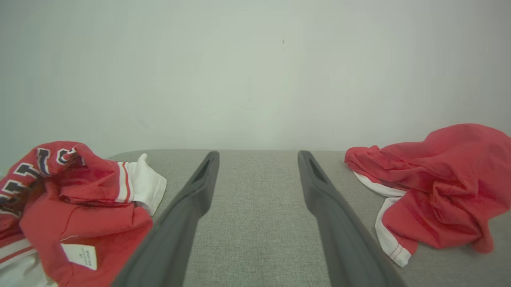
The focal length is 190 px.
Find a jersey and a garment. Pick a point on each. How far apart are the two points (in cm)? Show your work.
Jersey: pixel (80, 203), depth ≈ 21.1 cm
Garment: pixel (438, 187), depth ≈ 22.8 cm
Gap in the image plane ≈ 42.6 cm
Depth gap = 22.8 − 21.1 = 1.7 cm
Distance = √(gap in the image plane² + depth gap²) = √(42.6² + 1.7²) = 42.6 cm
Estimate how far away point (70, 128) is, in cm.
58.0
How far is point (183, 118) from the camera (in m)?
0.582
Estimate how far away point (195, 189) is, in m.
0.082
